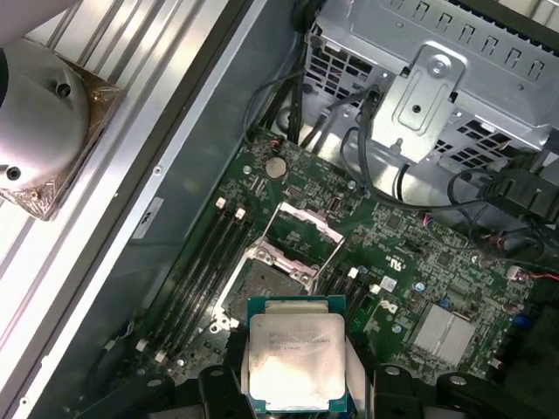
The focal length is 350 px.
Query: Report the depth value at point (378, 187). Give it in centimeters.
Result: ~34.5 cm
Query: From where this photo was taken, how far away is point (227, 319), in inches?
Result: ~12.5 in
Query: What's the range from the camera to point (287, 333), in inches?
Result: ~6.1 in
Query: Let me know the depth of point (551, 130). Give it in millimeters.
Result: ~249 mm
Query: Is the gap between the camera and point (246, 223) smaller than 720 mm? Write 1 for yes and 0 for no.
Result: 1
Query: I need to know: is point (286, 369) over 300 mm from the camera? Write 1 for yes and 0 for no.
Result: 0
